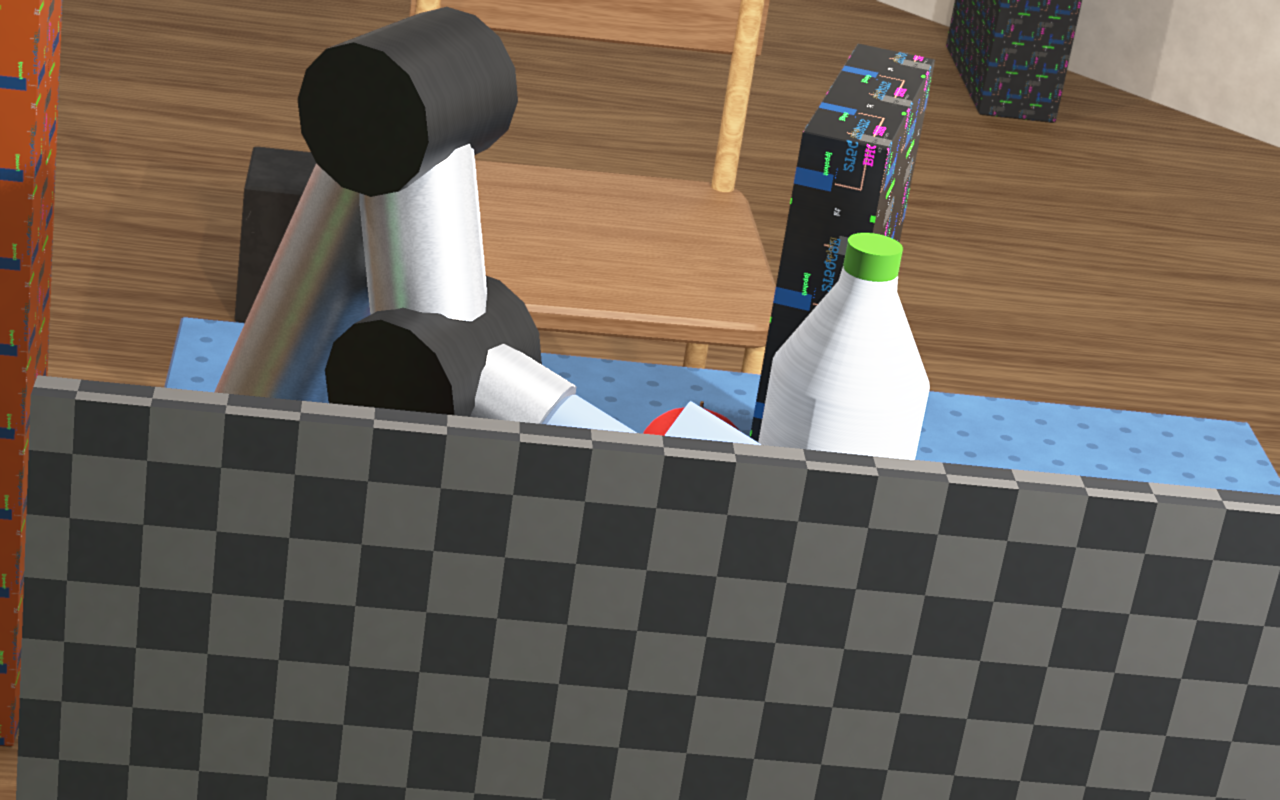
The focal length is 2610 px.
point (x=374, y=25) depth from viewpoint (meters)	4.98
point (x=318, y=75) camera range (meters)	1.34
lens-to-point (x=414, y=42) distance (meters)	1.34
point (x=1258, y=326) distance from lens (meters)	4.24
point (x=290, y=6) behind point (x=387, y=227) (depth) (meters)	3.66
